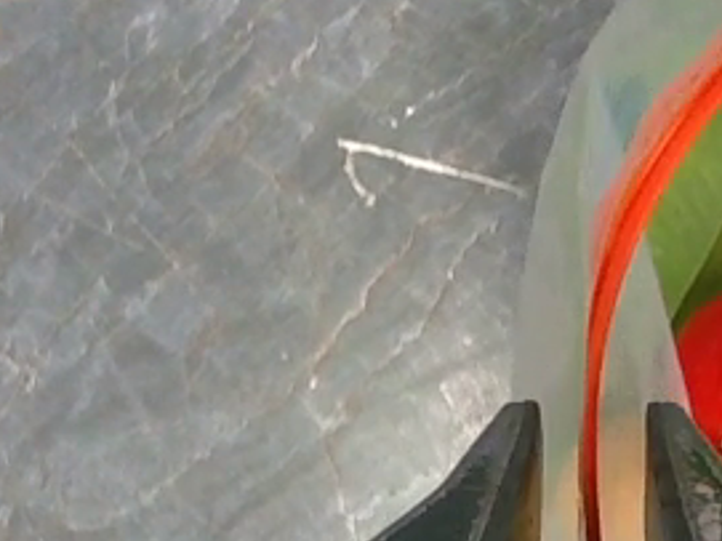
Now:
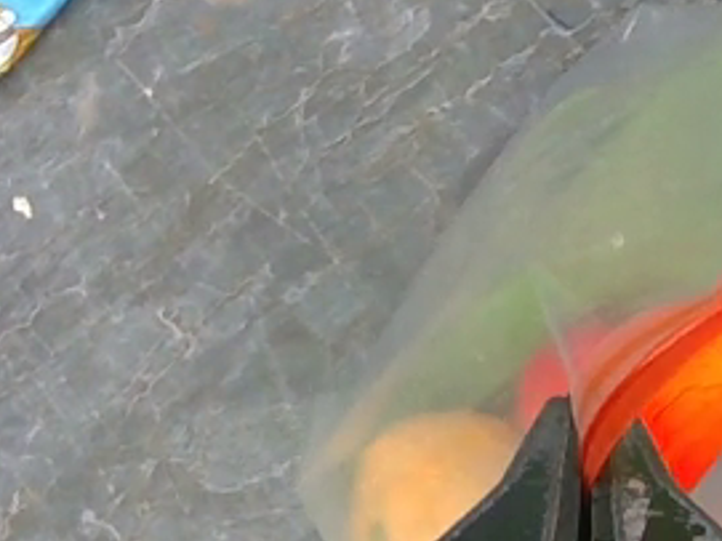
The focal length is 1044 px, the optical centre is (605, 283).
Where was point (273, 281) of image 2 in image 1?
[110, 296]
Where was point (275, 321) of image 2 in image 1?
[119, 339]
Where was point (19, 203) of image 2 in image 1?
out of view
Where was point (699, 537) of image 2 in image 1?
on the gripper
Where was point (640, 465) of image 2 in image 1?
on the gripper
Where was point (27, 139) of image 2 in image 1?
out of view
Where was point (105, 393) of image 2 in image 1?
out of view
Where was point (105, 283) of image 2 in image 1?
out of view
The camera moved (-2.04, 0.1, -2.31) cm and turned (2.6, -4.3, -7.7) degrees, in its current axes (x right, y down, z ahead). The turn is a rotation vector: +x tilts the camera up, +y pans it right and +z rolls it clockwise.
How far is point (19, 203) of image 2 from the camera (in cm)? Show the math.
Same point in image 1: out of view, so can't triangulate
Depth ≈ 42.5 cm
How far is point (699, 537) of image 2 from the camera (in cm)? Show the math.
Same point in image 1: it moves with the camera, so can't triangulate
Depth ≈ 9.5 cm
